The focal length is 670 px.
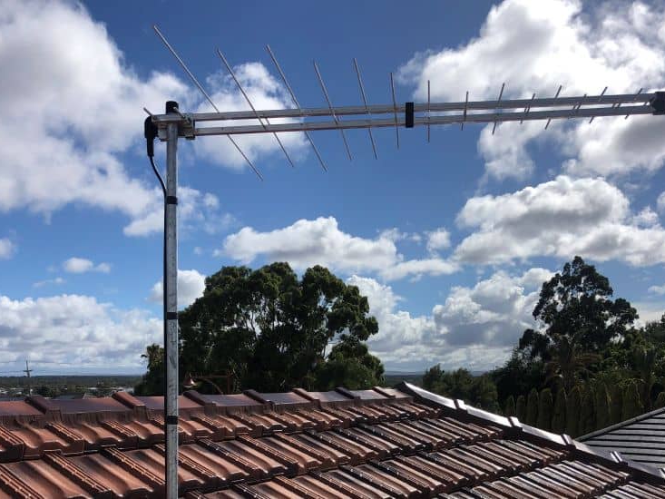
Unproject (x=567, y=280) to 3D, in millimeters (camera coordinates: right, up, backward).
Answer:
(22001, -2930, -62802)

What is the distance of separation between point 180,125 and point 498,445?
17.3ft

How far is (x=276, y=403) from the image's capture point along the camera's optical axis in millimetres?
6217

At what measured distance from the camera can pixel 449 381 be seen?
63.5 metres

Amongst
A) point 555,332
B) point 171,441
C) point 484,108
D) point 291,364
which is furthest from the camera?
point 555,332

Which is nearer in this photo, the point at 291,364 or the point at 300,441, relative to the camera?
the point at 300,441

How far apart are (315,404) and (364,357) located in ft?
98.2

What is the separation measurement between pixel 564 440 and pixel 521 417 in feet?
108

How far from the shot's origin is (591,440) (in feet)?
46.2

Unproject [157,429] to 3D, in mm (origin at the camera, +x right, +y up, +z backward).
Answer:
(-1212, -1247, -4653)

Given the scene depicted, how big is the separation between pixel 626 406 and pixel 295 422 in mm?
33131

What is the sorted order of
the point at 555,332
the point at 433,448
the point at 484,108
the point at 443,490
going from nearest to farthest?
the point at 484,108, the point at 443,490, the point at 433,448, the point at 555,332

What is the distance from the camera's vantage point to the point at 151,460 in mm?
4180

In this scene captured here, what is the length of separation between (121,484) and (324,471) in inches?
70.6

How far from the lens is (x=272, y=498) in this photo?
168 inches

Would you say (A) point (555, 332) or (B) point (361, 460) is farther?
(A) point (555, 332)

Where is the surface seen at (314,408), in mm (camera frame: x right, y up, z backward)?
(-179, -1567, -6610)

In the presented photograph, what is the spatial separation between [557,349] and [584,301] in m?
12.3

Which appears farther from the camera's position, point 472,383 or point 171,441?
point 472,383

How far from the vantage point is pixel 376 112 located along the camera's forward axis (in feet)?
13.5

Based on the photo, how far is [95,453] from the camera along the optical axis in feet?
13.4

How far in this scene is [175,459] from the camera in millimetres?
3299

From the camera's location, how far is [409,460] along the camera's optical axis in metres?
5.85
